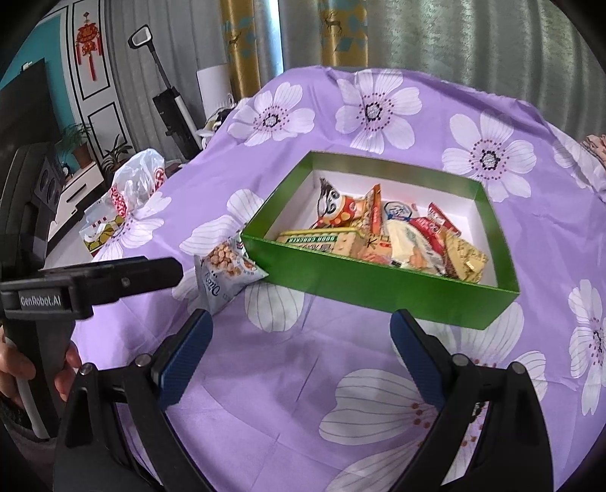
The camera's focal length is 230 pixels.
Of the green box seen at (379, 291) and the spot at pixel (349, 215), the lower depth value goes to the green box seen at (379, 291).
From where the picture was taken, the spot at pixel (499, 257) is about 0.184 meters away.
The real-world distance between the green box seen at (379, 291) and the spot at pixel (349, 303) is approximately 0.041 meters.
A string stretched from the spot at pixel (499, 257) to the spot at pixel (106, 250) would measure 0.583 meters.
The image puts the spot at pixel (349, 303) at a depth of 0.228 meters.
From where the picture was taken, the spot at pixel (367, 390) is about 0.164 meters away.
